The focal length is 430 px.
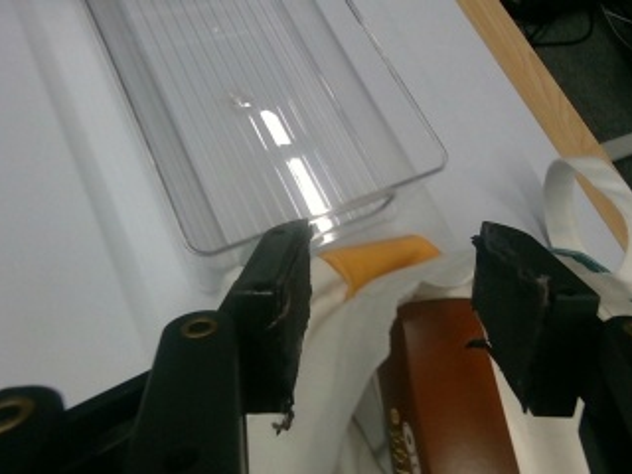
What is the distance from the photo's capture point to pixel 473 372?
0.708ft

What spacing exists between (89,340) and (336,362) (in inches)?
5.70

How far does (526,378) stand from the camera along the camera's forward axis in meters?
0.075

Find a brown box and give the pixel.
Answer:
(447, 394)

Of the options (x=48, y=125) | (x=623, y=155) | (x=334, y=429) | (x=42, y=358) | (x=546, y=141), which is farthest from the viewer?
(x=623, y=155)

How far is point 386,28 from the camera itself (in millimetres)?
387

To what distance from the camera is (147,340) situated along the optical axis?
0.251m

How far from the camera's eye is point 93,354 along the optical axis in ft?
0.797

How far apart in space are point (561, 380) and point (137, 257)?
24.6 cm

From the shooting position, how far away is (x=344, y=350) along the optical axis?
188 mm

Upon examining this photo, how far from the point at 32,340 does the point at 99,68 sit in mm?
185

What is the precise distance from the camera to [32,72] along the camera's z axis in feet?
0.972

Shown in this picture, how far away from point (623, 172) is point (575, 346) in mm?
1523

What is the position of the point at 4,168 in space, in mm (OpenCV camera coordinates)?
(-184, -41, 270)

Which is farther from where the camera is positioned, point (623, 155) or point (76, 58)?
point (623, 155)

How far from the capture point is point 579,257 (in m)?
0.195

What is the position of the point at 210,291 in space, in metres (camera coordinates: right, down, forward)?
(-0.064, 0.033, 0.269)
